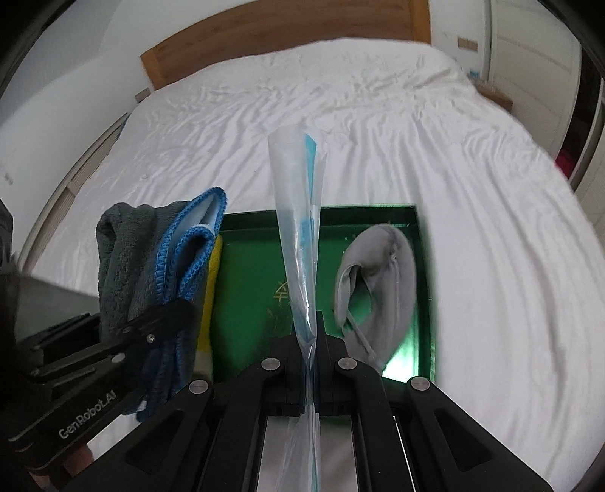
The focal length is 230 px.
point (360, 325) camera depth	10 inches
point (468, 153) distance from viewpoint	14 inches
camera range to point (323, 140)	18 inches
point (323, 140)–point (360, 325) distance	15 inches
